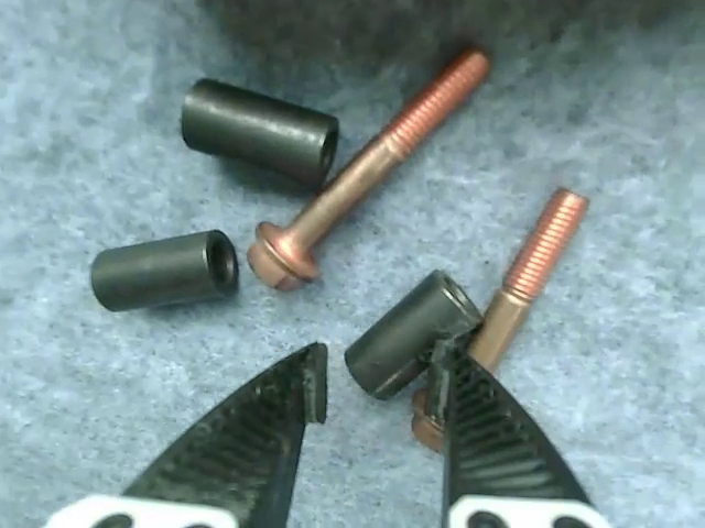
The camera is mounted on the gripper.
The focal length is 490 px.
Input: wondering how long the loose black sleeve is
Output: 0.04 m
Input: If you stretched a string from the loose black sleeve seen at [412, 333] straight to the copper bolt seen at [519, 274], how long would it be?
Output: 0.03 m
